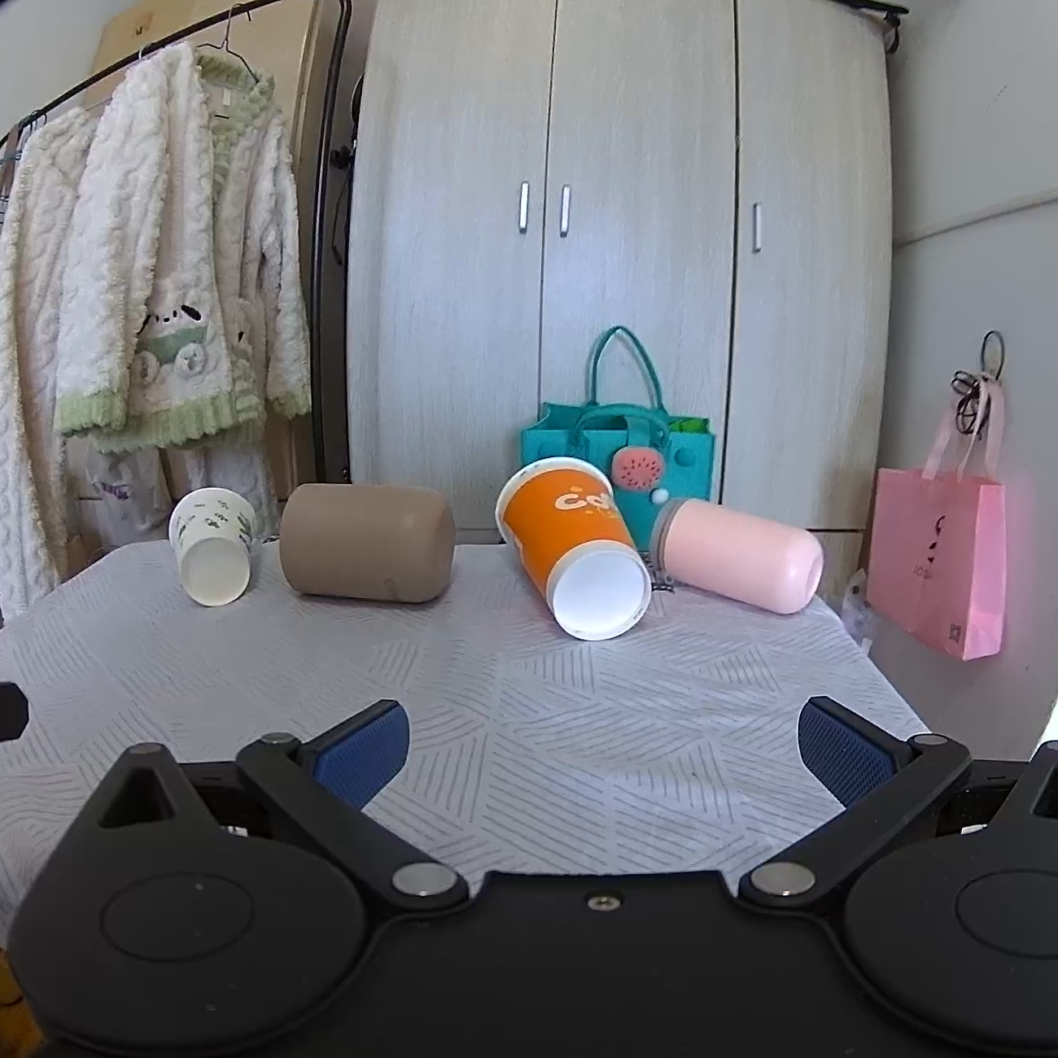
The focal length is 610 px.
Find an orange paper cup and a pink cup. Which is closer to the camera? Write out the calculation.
Orange paper cup: pixel (573, 545), depth ≈ 34.6 cm
Pink cup: pixel (737, 554), depth ≈ 39.9 cm
Compare the depths: 34.6 < 39.9
Answer: orange paper cup
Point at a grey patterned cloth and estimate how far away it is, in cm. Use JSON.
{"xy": [513, 699], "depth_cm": 29.1}
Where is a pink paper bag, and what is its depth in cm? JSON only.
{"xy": [939, 557], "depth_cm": 85.0}
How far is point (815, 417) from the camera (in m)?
1.14
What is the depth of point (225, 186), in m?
0.67
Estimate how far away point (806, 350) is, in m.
1.09
